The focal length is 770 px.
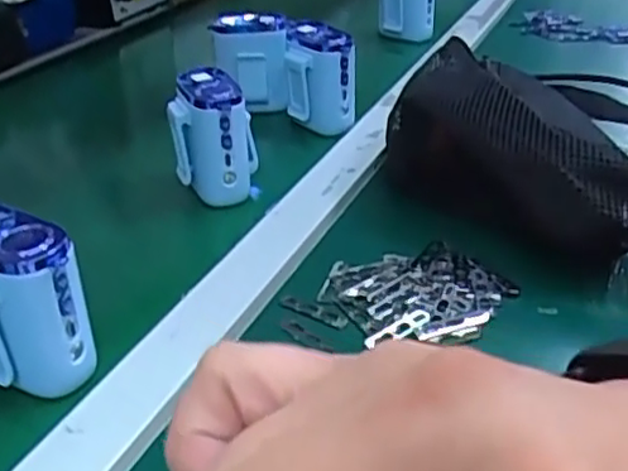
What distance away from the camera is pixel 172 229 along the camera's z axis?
1.03 metres

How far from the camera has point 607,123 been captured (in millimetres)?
583

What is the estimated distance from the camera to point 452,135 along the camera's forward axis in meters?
0.47

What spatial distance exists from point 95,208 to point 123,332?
0.16m

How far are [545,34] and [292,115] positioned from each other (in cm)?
41.1

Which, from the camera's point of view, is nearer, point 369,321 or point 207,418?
point 207,418

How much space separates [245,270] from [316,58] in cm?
23.9

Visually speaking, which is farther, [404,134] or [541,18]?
[541,18]

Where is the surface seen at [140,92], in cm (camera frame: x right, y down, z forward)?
(-23.0, -18.9, 102.1)

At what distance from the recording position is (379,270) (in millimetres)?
463

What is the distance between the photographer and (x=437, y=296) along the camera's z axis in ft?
1.44

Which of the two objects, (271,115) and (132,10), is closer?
(271,115)

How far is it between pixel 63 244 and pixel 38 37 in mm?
625

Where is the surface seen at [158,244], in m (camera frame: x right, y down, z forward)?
(-0.203, 0.012, 1.006)

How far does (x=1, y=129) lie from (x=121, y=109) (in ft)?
0.57

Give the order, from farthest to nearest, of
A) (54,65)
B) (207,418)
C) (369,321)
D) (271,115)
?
(54,65) → (271,115) → (369,321) → (207,418)

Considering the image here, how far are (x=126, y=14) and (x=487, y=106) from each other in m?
0.59

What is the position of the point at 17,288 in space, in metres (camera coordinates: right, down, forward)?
(-0.135, 0.024, 0.350)

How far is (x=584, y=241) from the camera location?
0.44m

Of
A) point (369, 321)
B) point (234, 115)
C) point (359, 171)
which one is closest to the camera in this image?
point (369, 321)

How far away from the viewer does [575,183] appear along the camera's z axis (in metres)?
0.43

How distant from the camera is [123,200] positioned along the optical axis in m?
1.00

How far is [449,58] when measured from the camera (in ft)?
1.91
